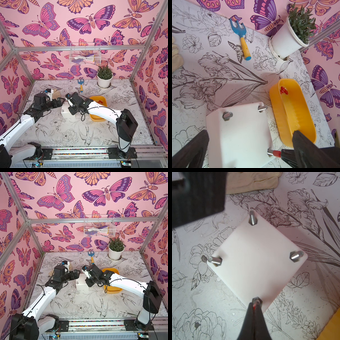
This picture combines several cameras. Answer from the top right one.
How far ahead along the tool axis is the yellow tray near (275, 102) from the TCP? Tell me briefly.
Roughly 0.230 m.
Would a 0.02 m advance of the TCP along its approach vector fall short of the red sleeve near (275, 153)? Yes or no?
yes
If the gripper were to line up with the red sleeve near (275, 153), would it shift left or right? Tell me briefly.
It's right for the red sleeve near (275, 153).
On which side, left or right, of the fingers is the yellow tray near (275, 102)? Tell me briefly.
The answer is right.
